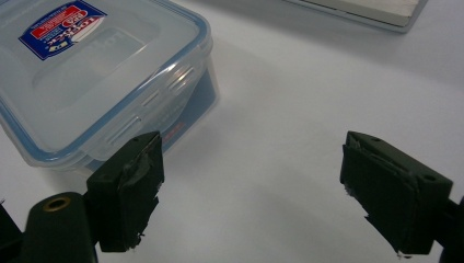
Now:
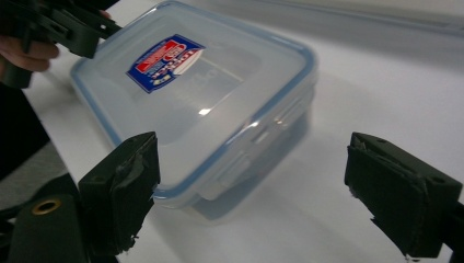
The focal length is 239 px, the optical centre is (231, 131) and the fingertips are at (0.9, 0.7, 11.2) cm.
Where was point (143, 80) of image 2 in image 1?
[38, 46]
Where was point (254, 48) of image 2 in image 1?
[154, 17]
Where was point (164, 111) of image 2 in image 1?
[59, 78]
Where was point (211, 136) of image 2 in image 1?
[106, 100]
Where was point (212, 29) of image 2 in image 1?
out of view
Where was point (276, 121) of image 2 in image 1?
[167, 85]
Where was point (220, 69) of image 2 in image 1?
[119, 37]
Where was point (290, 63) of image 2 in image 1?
[186, 32]
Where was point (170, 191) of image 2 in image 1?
[59, 153]
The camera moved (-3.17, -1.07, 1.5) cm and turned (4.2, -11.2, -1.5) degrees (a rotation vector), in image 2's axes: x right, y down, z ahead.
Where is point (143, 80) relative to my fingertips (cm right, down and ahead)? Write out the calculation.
In image 1: (38, 46)
Lens distortion: small
With the camera's turn undone = (38, 46) rotated by (-4.2, 11.2, 1.5) degrees = (110, 70)
Parallax in x = 110 - 143 = -33 px
Pixels from centre = 110 - 231 = -121 px
Depth = (focal length * move right - pixels from centre * move ahead) / parallax = (239 * (-3.17) - (-121) * 1.5) / (-33) = (-757.63 - (-181.5)) / (-33) = -576.13 / (-33) = 17.5 cm
Right of the camera = (x - centre x) * depth / focal length = (143 - 231) * 17.5 / 239 = -6.4 cm
Down from the camera = (y - centre y) * depth / focal length = (80 - 131) * 17.5 / 239 = -3.7 cm
Offset = (right, down, depth) - fingertips = (-6.4, -3.7, 17.5) - (0.9, 0.7, 11.2) = (-7.3, -4.4, 6.3) cm
Is that point where the fingertips would close? no
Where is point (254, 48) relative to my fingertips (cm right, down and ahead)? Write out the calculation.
In image 1: (154, 17)
Lens distortion: small
With the camera's turn undone = (154, 17) rotated by (-4.2, 11.2, 1.5) degrees = (207, 41)
Parallax in x = 207 - 254 = -47 px
Pixels from centre = 207 - 231 = -24 px
Depth = (focal length * move right - pixels from centre * move ahead) / parallax = (239 * (-3.17) - (-24) * 1.5) / (-47) = (-757.63 - (-36)) / (-47) = -721.63 / (-47) = 15.4 cm
Right of the camera = (x - centre x) * depth / focal length = (254 - 231) * 15.4 / 239 = 1.5 cm
Down from the camera = (y - centre y) * depth / focal length = (48 - 131) * 15.4 / 239 = -5.3 cm
Offset = (right, down, depth) - fingertips = (1.5, -5.3, 15.4) - (0.9, 0.7, 11.2) = (0.6, -6.0, 4.2) cm
Is that point where the fingertips would close? no
